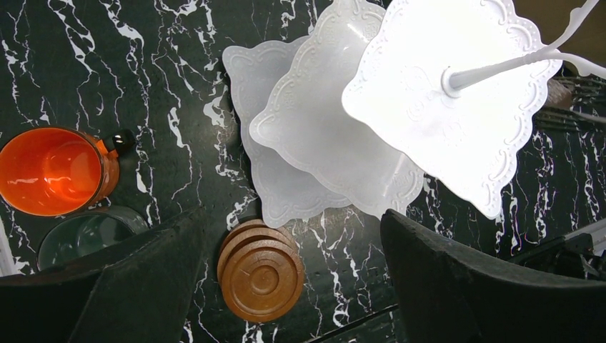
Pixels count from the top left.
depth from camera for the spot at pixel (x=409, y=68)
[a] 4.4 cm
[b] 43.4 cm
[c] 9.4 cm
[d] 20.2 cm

d

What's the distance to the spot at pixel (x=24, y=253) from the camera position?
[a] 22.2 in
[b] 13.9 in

b

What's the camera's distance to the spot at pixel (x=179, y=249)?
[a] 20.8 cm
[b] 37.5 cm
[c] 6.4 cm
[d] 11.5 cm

d

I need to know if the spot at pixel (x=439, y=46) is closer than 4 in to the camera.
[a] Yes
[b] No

b

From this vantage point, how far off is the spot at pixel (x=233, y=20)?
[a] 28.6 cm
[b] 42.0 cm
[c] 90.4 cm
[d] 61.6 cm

b

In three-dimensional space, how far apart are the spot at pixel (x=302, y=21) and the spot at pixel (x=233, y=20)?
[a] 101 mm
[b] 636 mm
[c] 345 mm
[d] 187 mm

a

